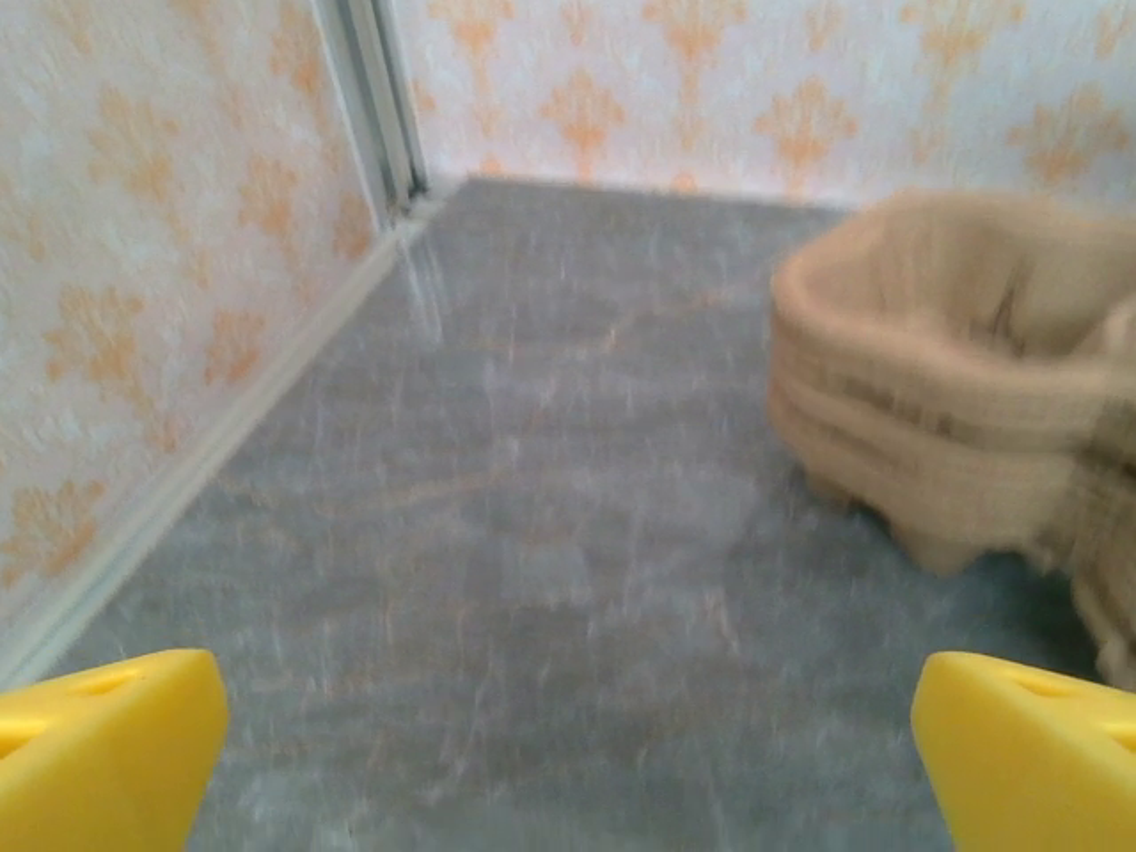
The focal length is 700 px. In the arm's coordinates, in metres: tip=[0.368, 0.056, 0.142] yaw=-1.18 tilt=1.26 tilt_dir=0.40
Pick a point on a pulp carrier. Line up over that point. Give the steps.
Pulp carrier: pixel (959, 391)
Spot straight below the gripper: below the picture
Offset right in the picture ≈ 0.097 m
Offset up in the picture ≈ 0.090 m
Picture right, in the arm's axes = (cos(yaw), sin(yaw)) = (cos(-1.18), sin(-1.18)) = (0.381, -0.925)
Picture up, in the arm's axes = (-sin(yaw), cos(yaw)) = (0.925, 0.381)
Move = offset right * picture right + offset up * picture up = 0.097 * (0.381, -0.925) + 0.090 * (0.925, 0.381) = (0.120, -0.055) m
Goal = tip + move = (0.368, 0.056) + (0.120, -0.055) = (0.488, 0.001) m
Distance to move = sqrt(0.120^2 + (-0.055)^2) = 0.132 m
Lined up before the move (within 0.02 m)? 0.132 >= 0.02, so no
